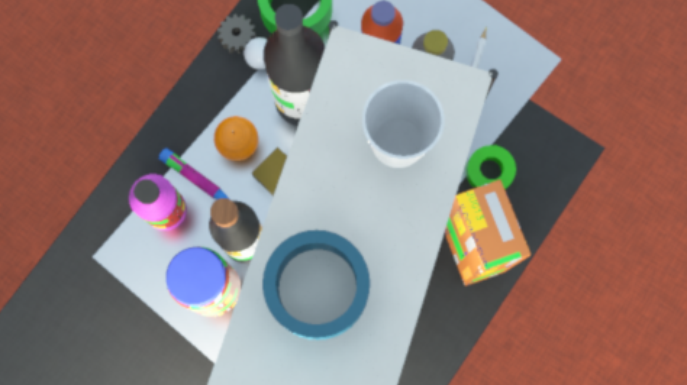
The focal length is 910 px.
Prompt: The bottle seen at x=158, y=201 and the marker seen at x=192, y=174: distance, in meters? Format: JSON
Response: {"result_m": 0.11}

Prompt: Estimate the distance between the camera and the bottle seen at x=158, y=201. In meters, please. Format: JSON
Response: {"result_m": 1.14}

Prompt: Tell me the distance from the viewpoint to the marker seen at x=192, y=174. In meters, please. Format: JSON
Response: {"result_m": 1.23}

Prompt: Checking: how far is point x=255, y=62 from my camera right now, in meters? Format: JSON
Response: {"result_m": 1.25}

Prompt: So which is further, point x=258, y=167 or point x=376, y=165? Format: JSON
Response: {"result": "point x=258, y=167"}

Prompt: Does the gap between the lens and point x=178, y=265 exceed 2.3 m? Format: JSON
Response: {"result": false}

Prompt: Where along the depth axis is point x=196, y=254, counting from the camera, in meters? Format: JSON
Response: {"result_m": 1.08}

